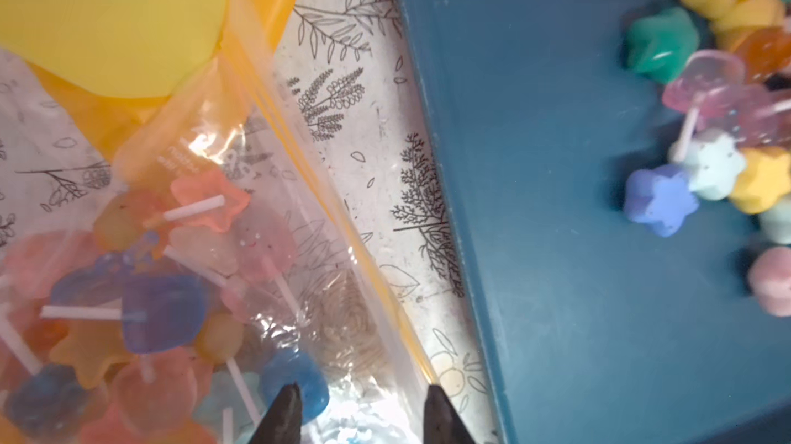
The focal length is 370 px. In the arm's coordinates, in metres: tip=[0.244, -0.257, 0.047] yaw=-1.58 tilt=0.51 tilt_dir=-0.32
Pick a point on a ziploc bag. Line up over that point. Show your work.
Ziploc bag: at (93, 375)
Where the gripper would land: (350, 345)
Offset right in the image ≈ -0.075 m
Offset up in the image ≈ 0.000 m
Image right, in the arm's axes = (cos(yaw), sin(yaw)) = (cos(-1.58), sin(-1.58)) = (-0.009, -1.000)
Image up, in the arm's axes = (-sin(yaw), cos(yaw)) = (1.000, -0.009)
Move = offset right · image right + offset up · image up = -0.075 · (-0.009, -1.000) + 0.000 · (1.000, -0.009) = (0.001, 0.075) m
New position = tip + move = (0.244, -0.257) + (0.001, 0.075) = (0.245, -0.182) m
Distance to move = √(0.001² + 0.075²) = 0.075 m
Lined up before moving (within 0.02 m)? 0.075 ≥ 0.02, so no
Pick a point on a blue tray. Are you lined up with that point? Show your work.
Blue tray: at (653, 384)
Where the gripper would land: (350, 345)
Offset right in the image ≈ 0.117 m
Offset up in the image ≈ -0.020 m
Image right, in the arm's axes = (cos(yaw), sin(yaw)) = (cos(-1.58), sin(-1.58)) = (-0.009, -1.000)
Image up, in the arm's axes = (-sin(yaw), cos(yaw)) = (1.000, -0.009)
Move = offset right · image right + offset up · image up = 0.117 · (-0.009, -1.000) + (-0.020) · (1.000, -0.009) = (-0.021, -0.117) m
New position = tip + move = (0.244, -0.257) + (-0.021, -0.117) = (0.223, -0.374) m
Distance to move = √((-0.021)² + (-0.117)²) = 0.119 m
Lined up (within 0.02 m)? 0.119 ≥ 0.02, so no
